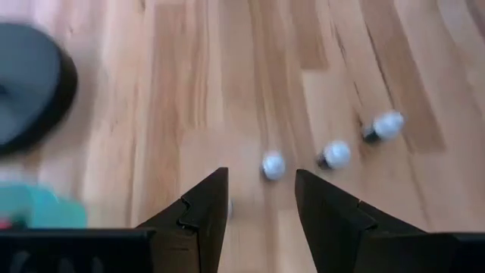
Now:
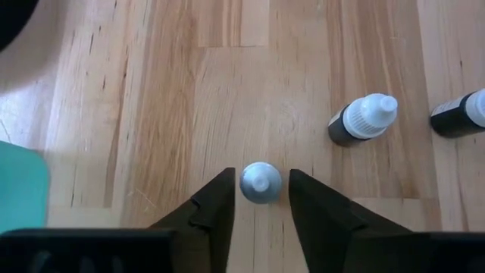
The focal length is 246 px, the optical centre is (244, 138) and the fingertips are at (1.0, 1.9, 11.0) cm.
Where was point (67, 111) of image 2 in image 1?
[96, 174]
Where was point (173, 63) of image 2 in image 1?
[165, 140]
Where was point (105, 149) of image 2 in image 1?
[123, 196]
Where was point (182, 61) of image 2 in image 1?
[170, 139]
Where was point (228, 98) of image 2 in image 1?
[201, 160]
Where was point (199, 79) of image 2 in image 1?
[182, 149]
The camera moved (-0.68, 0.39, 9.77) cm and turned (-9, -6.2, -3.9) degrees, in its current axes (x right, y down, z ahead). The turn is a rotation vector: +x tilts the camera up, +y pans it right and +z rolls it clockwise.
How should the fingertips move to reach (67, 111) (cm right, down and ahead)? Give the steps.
In image 1: (96, 174)
Lens distortion: small
Without the rotation = (96, 174) rotated by (9, 6.2, 3.9) degrees = (130, 126)
Disparity in x = 130 - 67 = 63 px
Pixels from centre = 130 - 244 = -114 px
Depth = (focal length * move right - pixels from centre * move ahead) / disparity = (246 * (-0.68) - (-114) * 9.77) / 63 = (-167.28 - (-1113.78)) / 63 = 946.5 / 63 = 15.0 cm
Right of the camera = (x - centre x) * depth / focal length = (67 - 244) * 15.0 / 246 = -10.8 cm
Down from the camera = (y - centre y) * depth / focal length = (111 - 138) * 15.0 / 246 = -1.6 cm
Offset = (right, down, depth) - fingertips = (-10.8, -1.6, 15.0) - (1.0, 1.9, 11.0) = (-11.8, -3.5, 4.0) cm
Would closing now pinch that exact spot? no
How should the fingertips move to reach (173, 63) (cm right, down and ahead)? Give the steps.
In image 1: (165, 140)
Lens distortion: small
Without the rotation = (165, 140) rotated by (9, 6.2, 3.9) degrees = (194, 97)
Disparity in y = 97 - 63 = 34 px
Pixels from centre = 97 - 138 = -41 px
Depth = (focal length * move down - pixels from centre * move ahead) / disparity = (246 * 0.39 - (-41) * 9.77) / 34 = (95.94 - (-400.57)) / 34 = 496.51 / 34 = 14.6 cm
Right of the camera = (x - centre x) * depth / focal length = (173 - 244) * 14.6 / 246 = -4.2 cm
Down from the camera = (y - centre y) * depth / focal length = (63 - 138) * 14.6 / 246 = -4.5 cm
Offset = (right, down, depth) - fingertips = (-4.2, -4.5, 14.6) - (1.0, 1.9, 11.0) = (-5.2, -6.4, 3.6) cm
Would closing now pinch that exact spot? no
